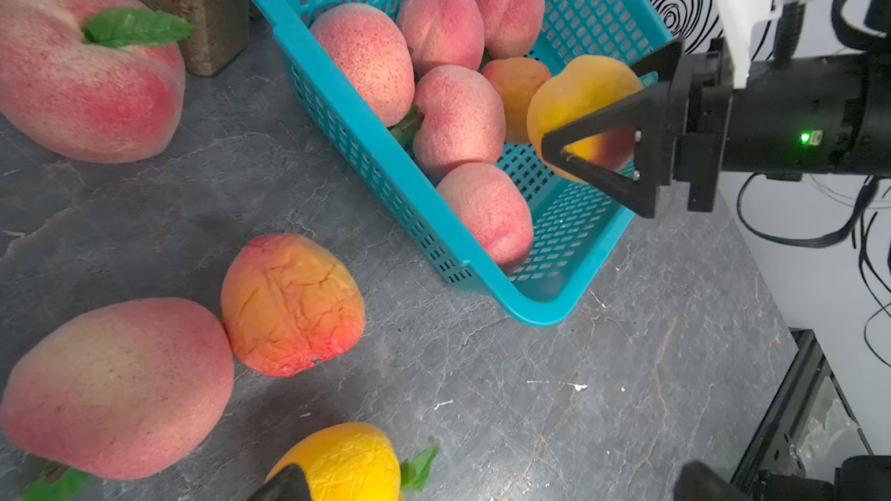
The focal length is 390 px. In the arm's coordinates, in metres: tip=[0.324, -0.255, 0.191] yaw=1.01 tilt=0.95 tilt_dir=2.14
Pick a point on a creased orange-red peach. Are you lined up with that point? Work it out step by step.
Creased orange-red peach: at (293, 304)
Where the gripper would land if it went straight down: (369, 449)
Error right in the image ≈ -0.042 m
Error up in the image ≈ 0.063 m
Image right, in the arm's axes = (cos(yaw), sin(yaw)) = (cos(1.01), sin(1.01)) = (0.532, 0.847)
Image up, in the arm's axes = (-sin(yaw), cos(yaw)) = (-0.847, 0.532)
Move = error right × image right + error up × image up = -0.042 × (0.532, 0.847) + 0.063 × (-0.847, 0.532) = (-0.076, -0.002) m
Goal = tip + move = (0.324, -0.255) + (-0.076, -0.002) = (0.248, -0.257) m
Distance to move = √((-0.076)² + (-0.002)²) = 0.076 m
Lined up (within 0.02 m)? 0.076 ≥ 0.02, so no
